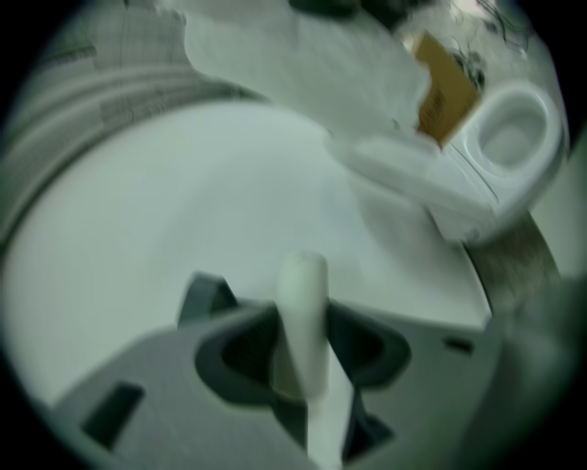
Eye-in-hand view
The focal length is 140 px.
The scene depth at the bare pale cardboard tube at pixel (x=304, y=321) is 9.0 centimetres.
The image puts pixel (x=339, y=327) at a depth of 7.9 centimetres.
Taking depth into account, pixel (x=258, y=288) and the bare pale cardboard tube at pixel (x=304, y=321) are 11.0 centimetres apart.
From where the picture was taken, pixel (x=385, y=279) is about 21.2 centimetres away.
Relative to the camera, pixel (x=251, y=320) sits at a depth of 6.6 centimetres.
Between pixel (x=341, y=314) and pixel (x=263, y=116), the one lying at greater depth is pixel (x=263, y=116).
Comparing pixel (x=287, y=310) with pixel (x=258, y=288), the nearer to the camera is pixel (x=287, y=310).
